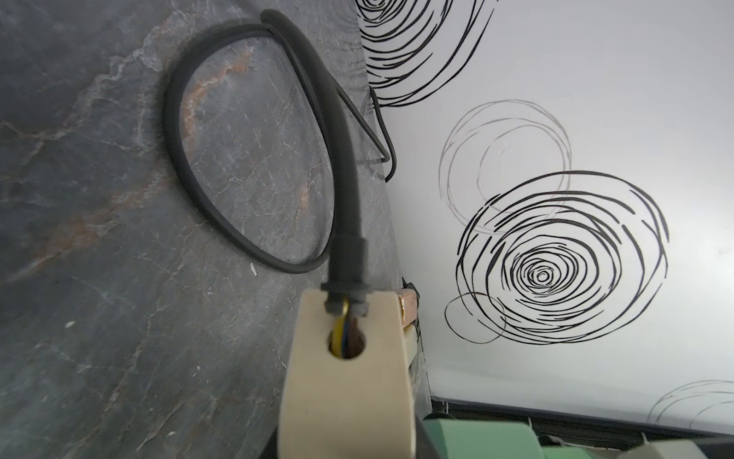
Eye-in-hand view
I'd like to know which is nearer the camera: the surface at (227, 360) or the surface at (492, 264). Tell me briefly. That would be the surface at (227, 360).
Which is closer to the camera if you compare the surface at (343, 260) and the surface at (579, 34)? Tell me briefly. The closer one is the surface at (343, 260).
Estimate depth: the surface at (714, 86). Tell me briefly. Roughly 16.4 inches.
Camera distance of the surface at (637, 137)? Tell me briefly. Looks like 17.9 inches.
How far would I have to move to get from the surface at (343, 260) to the surface at (492, 264) in a straight line? Tell me briefly. The distance is about 22.0 inches.
